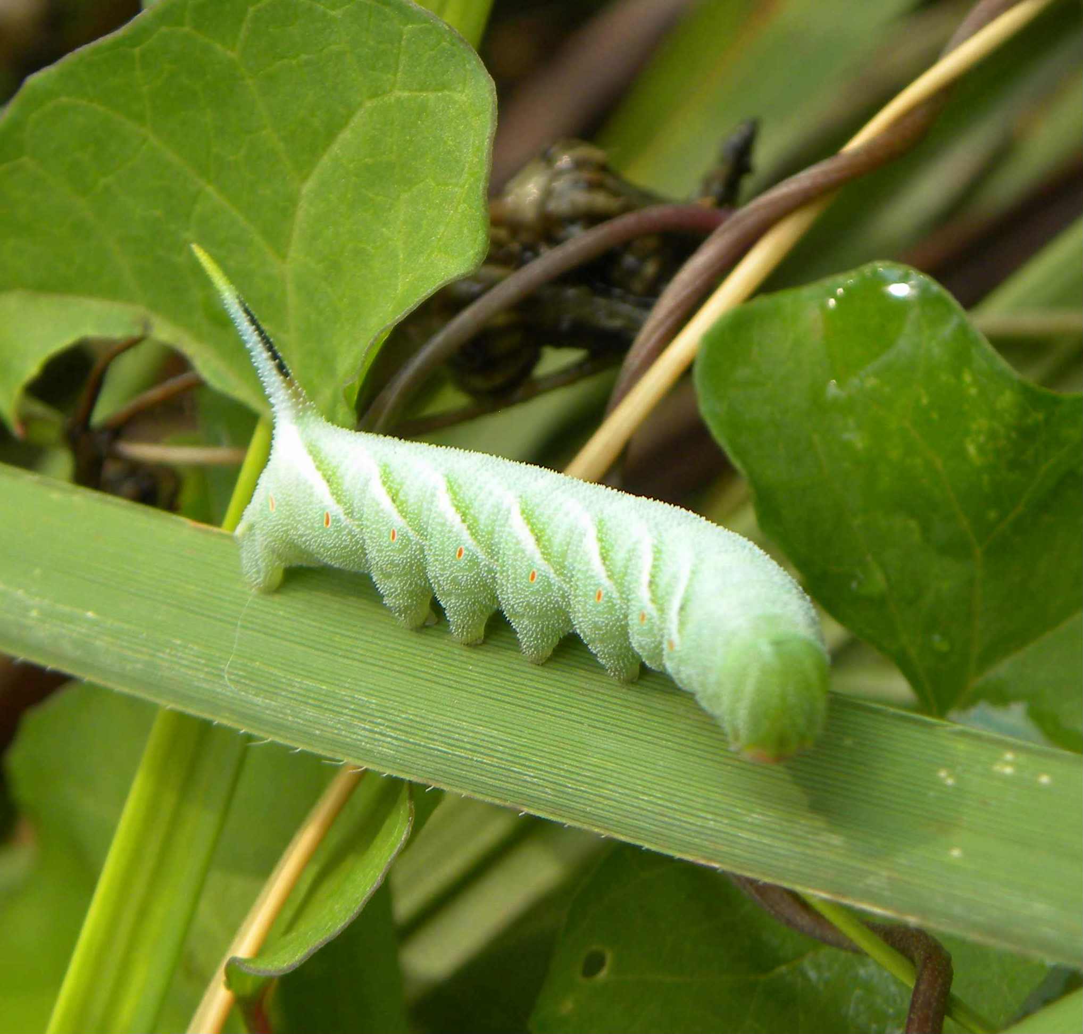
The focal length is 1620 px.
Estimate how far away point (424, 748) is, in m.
0.103
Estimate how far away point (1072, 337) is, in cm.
16.0
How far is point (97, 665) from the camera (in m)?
0.108
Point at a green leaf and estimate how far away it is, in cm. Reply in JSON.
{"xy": [335, 879], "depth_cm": 11.3}
